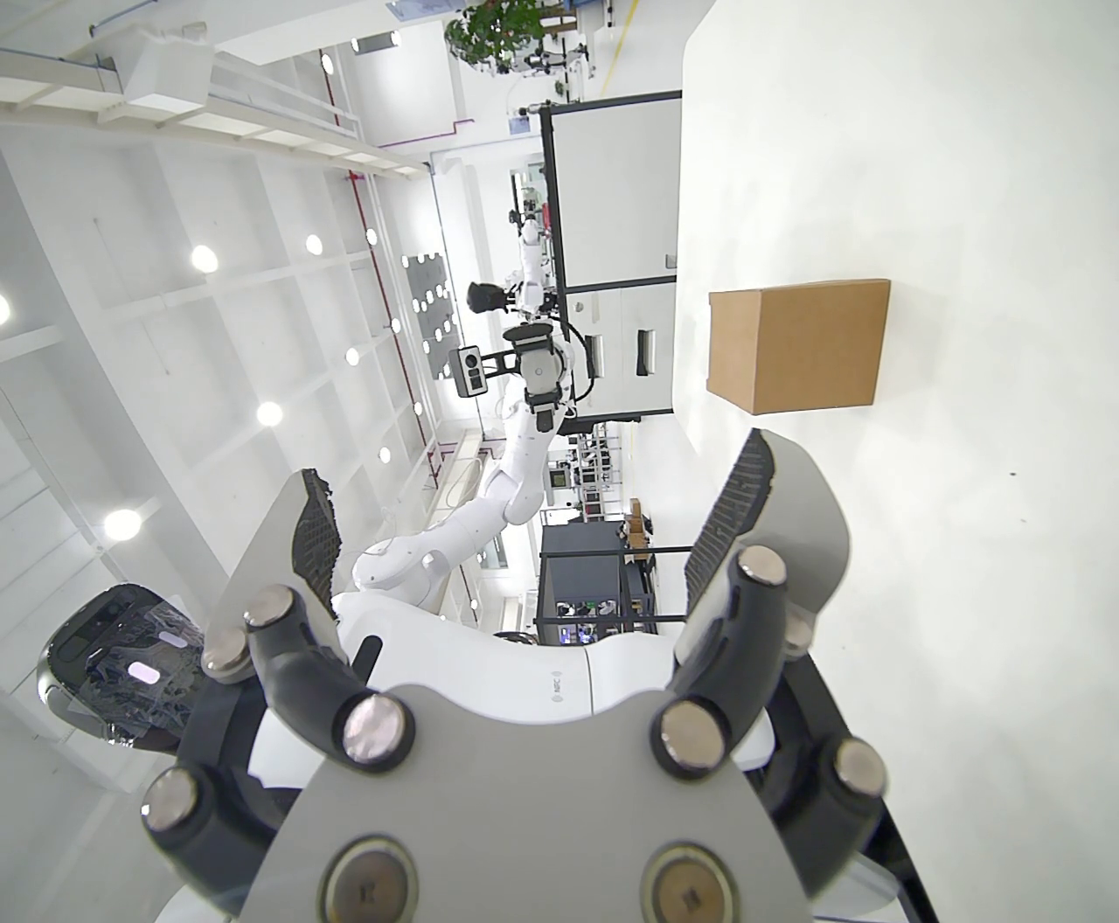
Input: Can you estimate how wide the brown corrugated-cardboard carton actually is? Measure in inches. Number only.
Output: 4.4
